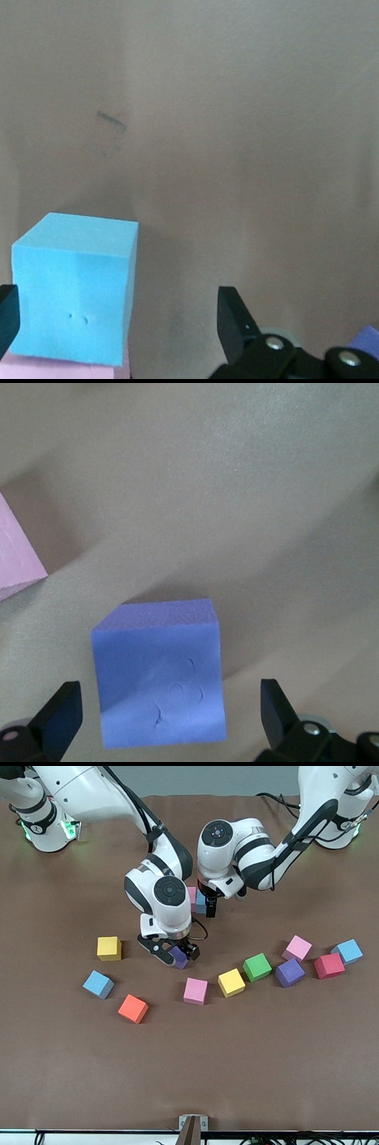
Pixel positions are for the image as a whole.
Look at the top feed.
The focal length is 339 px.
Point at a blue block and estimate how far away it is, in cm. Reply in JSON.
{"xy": [75, 288], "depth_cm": 16.5}
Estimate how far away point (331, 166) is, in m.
0.204
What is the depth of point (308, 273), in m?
0.216
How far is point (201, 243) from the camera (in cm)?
21.7
